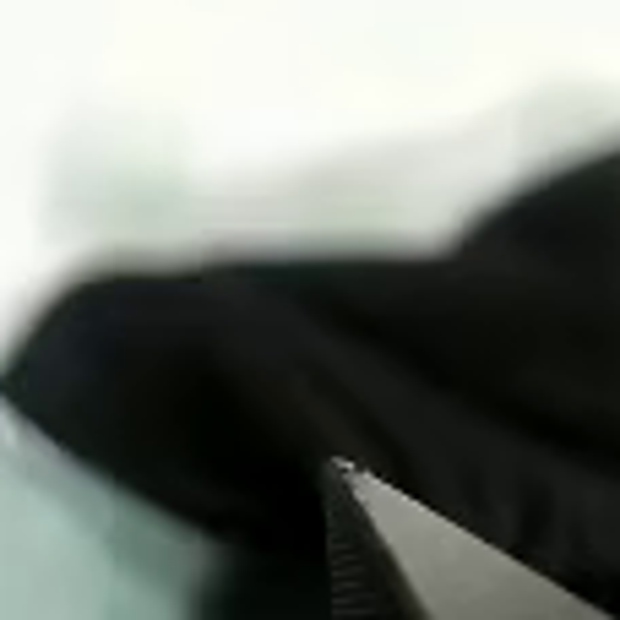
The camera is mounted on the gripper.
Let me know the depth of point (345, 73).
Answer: roughly 39.3 centimetres
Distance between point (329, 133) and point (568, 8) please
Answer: roughly 11.4 centimetres
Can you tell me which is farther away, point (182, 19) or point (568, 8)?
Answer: point (568, 8)
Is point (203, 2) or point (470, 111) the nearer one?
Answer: point (203, 2)
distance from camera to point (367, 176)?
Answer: roughly 39.6 centimetres
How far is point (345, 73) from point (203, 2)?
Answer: roughly 5.2 centimetres
